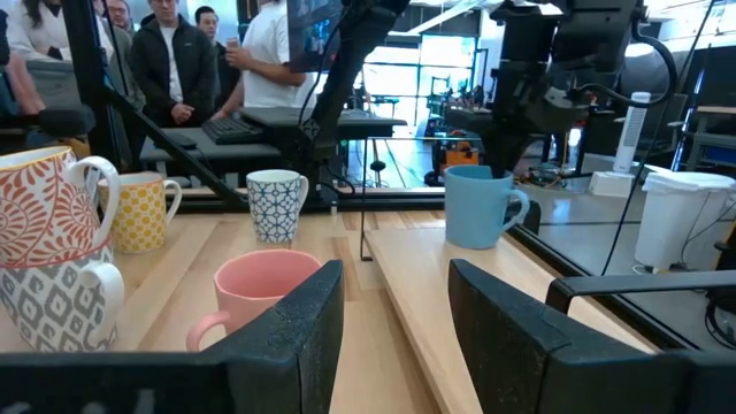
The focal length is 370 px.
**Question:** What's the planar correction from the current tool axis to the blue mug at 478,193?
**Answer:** Right by 13.3 cm and down by 9.4 cm

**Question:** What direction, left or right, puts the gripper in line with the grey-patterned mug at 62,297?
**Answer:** Left

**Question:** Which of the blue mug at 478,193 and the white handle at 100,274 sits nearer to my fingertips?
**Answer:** The white handle

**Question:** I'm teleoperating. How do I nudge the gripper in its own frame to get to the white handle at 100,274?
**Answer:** Left by 23.4 cm, down by 10.5 cm and forward by 17.2 cm

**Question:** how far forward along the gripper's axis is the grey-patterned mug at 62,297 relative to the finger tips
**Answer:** 16.1 cm

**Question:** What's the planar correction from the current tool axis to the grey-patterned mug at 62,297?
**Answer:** Left by 26.2 cm and down by 12.0 cm

